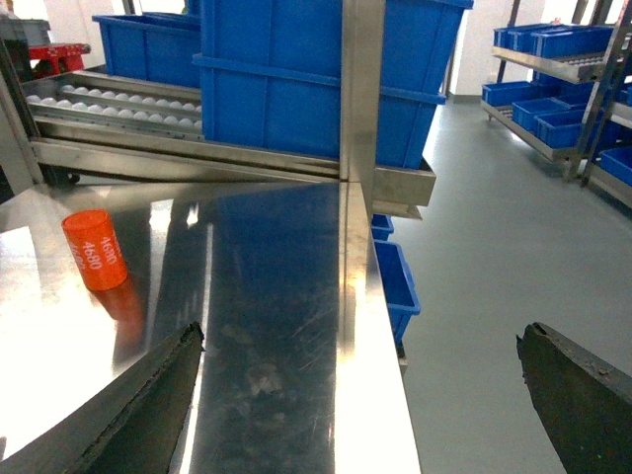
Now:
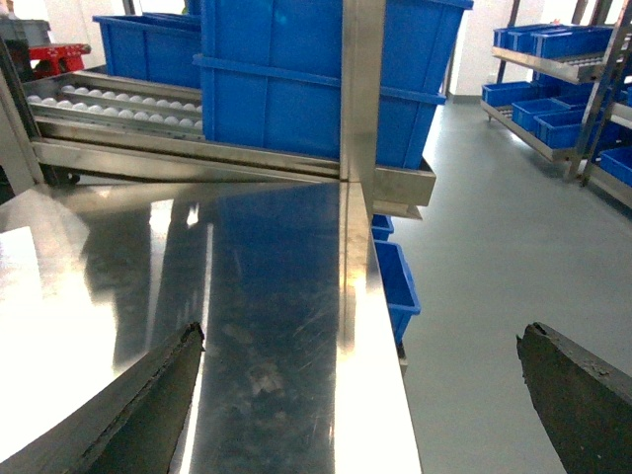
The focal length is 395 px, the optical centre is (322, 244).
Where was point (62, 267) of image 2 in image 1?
[61, 267]
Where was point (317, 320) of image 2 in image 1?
[317, 320]
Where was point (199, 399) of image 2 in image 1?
[199, 400]
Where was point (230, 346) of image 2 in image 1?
[229, 346]
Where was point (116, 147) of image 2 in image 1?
[115, 147]
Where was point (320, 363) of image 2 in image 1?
[319, 364]
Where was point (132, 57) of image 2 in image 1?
[132, 57]
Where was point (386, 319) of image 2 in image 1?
[386, 320]
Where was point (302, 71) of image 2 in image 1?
[302, 71]
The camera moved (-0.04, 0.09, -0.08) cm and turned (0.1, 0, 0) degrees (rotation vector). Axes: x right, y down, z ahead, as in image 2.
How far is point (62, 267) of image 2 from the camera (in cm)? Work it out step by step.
Same point in image 1: (61, 267)
Lens distortion: small
Without the rotation = (61, 267) rotated by (-0.1, 0, 0) degrees = (61, 268)
Shift in x = 61 - 62 = -1 px, too small to triangulate
Depth ≈ 49.1 cm
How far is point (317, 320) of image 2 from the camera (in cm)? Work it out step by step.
Same point in image 1: (317, 320)
Lens distortion: small
Without the rotation = (317, 320) rotated by (-0.1, 0, 0) degrees = (317, 321)
Shift in y = 321 - 320 = 1 px, too small to triangulate
Depth ≈ 40.9 cm
